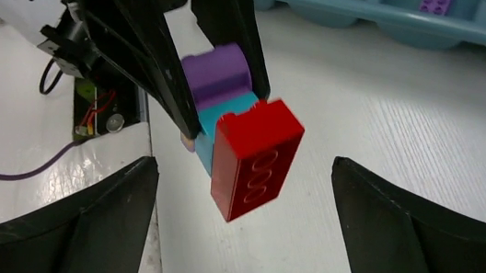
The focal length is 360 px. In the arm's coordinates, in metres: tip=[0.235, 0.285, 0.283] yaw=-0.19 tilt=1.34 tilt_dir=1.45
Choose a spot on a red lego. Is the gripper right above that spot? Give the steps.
Red lego: at (258, 142)
Where the gripper would land: (243, 164)
Error right in the picture ≈ 0.009 m
Error up in the picture ≈ 0.005 m
Picture right, in the arm's axes = (cos(yaw), sin(yaw)) = (cos(-0.19), sin(-0.19)) = (0.982, -0.189)
Picture up, in the arm's axes = (-sin(yaw), cos(yaw)) = (0.189, 0.982)
Move = error right × picture right + error up × picture up = 0.009 × (0.982, -0.189) + 0.005 × (0.189, 0.982) = (0.010, 0.003) m
Goal = tip + move = (0.235, 0.285) + (0.010, 0.003) = (0.245, 0.288) m
Distance to move = √(0.010² + 0.003²) = 0.010 m
Lined up (within 0.02 m)? 0.010 < 0.02, so yes
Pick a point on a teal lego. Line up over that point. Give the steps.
Teal lego: at (206, 114)
Where the gripper would land: (243, 164)
Error right in the picture ≈ -0.018 m
Error up in the picture ≈ 0.026 m
Picture right, in the arm's axes = (cos(yaw), sin(yaw)) = (cos(-0.19), sin(-0.19)) = (0.982, -0.189)
Picture up, in the arm's axes = (-sin(yaw), cos(yaw)) = (0.189, 0.982)
Move = error right × picture right + error up × picture up = -0.018 × (0.982, -0.189) + 0.026 × (0.189, 0.982) = (-0.013, 0.029) m
Goal = tip + move = (0.235, 0.285) + (-0.013, 0.029) = (0.222, 0.314) m
Distance to move = √((-0.013)² + 0.029²) = 0.032 m
Lined up before the move (within 0.02 m)? 0.032 ≥ 0.02, so no
